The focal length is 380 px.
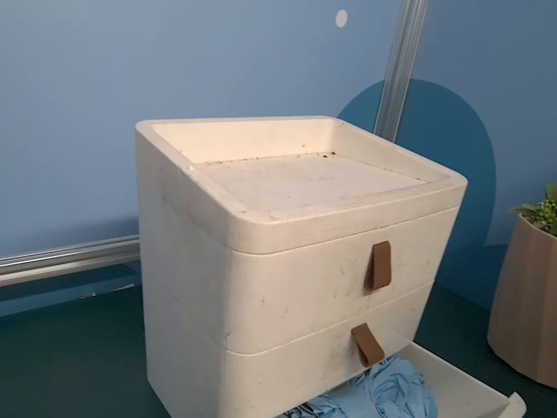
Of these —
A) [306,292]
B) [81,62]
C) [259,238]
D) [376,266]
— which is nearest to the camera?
[259,238]

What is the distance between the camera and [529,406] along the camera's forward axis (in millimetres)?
482

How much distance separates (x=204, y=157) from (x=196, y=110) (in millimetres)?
251

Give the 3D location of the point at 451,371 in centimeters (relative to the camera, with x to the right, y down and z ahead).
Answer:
(18.5, 16.7, 42.1)

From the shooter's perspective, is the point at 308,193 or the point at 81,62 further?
the point at 81,62

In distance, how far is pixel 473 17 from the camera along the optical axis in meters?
0.74

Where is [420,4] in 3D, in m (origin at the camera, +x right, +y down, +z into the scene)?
(0.243, -0.328, 0.798)

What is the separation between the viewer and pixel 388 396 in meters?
0.37

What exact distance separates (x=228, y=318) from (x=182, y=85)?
43.4 cm

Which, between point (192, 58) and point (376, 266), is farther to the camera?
point (192, 58)

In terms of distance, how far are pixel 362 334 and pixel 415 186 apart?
12.6 cm

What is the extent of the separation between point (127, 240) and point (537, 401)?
0.60 metres

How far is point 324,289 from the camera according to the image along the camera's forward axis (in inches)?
11.51

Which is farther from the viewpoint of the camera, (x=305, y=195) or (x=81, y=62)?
(x=81, y=62)

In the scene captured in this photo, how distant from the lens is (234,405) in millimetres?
279

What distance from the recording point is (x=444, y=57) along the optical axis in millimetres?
788

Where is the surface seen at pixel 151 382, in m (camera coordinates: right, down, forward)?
(-0.148, 0.189, 0.406)

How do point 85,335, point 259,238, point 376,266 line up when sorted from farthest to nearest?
point 85,335 > point 376,266 > point 259,238

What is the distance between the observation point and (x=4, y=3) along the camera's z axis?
0.44 metres

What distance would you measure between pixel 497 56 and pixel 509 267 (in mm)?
343

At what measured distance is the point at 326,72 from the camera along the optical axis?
76.3 cm

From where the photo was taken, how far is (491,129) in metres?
0.74

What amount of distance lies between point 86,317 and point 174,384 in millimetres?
225
